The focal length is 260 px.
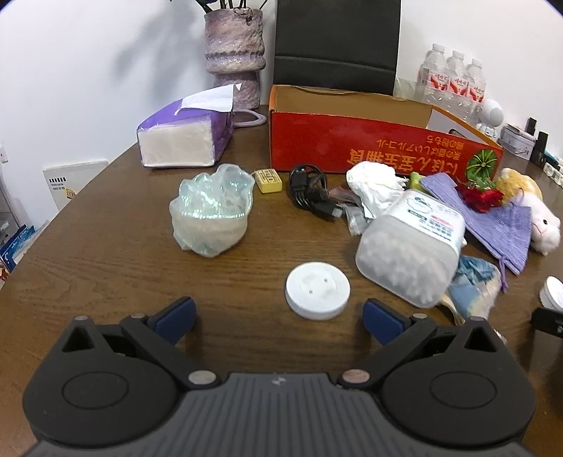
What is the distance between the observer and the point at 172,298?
6.49 inches

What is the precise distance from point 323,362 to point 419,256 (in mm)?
86

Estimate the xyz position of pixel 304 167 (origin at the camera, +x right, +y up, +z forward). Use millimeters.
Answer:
(25, 70, 258)

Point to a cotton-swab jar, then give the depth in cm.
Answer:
[411, 246], 14.9 cm

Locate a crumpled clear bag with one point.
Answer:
(211, 214)

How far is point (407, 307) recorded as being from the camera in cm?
15.9

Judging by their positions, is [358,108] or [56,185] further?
[56,185]

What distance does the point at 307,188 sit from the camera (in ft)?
0.797

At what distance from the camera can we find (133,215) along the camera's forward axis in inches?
9.34

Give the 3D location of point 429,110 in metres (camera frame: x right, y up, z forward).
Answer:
(0.308, 0.260, 0.429)

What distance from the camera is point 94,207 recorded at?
0.250 m

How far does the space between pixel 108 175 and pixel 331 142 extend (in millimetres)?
306

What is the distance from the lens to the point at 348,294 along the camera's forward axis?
0.159m

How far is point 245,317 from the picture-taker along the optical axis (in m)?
0.157

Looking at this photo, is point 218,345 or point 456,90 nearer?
point 218,345

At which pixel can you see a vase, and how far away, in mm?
[235, 49], 429 mm

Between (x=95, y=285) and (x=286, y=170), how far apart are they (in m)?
0.230

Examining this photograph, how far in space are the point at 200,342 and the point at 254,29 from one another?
566 mm

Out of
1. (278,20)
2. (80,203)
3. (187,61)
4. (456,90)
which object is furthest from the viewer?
(187,61)

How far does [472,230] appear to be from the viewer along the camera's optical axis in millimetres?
202

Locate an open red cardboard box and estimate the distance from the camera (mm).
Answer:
[369,147], 273 mm

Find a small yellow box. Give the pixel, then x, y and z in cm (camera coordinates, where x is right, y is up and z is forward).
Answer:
(269, 180), at (-1.0, 5.7, 26.4)

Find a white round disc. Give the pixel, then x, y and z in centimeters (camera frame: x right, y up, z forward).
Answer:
[317,296], at (2.4, -3.7, 15.9)
